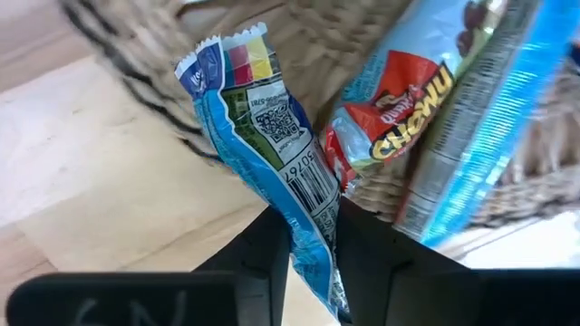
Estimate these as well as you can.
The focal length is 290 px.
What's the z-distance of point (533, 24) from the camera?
10.1cm

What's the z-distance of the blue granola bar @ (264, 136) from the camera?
8.3cm

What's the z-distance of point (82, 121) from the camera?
11.0cm

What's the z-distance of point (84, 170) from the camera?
11.6cm

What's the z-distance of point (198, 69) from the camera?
8.0cm

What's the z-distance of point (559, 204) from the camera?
17.2cm

